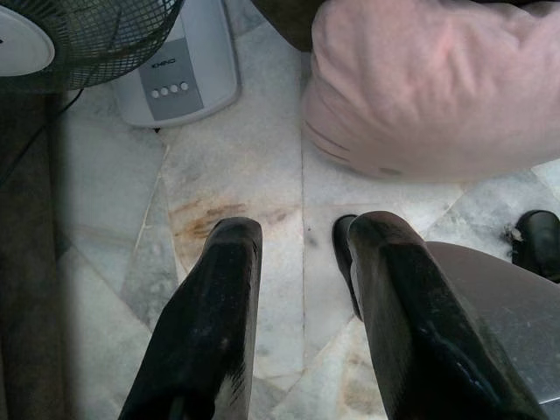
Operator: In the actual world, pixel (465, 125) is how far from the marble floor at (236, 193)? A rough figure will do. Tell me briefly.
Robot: Looks like 41 cm.
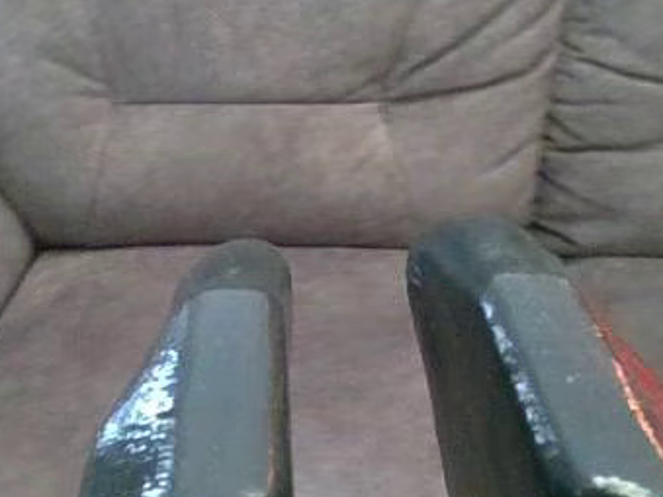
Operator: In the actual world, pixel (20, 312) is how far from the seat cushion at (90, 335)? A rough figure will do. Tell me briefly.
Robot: Looks like 8 cm.
